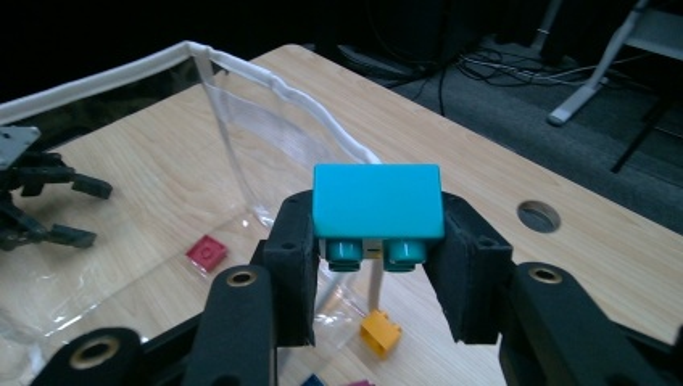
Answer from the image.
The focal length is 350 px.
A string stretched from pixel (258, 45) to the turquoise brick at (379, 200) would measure 173.5 cm.
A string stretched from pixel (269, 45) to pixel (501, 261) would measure 180.5 cm.
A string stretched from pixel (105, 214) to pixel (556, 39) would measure 214.5 cm.
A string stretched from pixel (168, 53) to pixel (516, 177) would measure 41.7 cm.
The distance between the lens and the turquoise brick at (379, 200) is 9.1 cm.
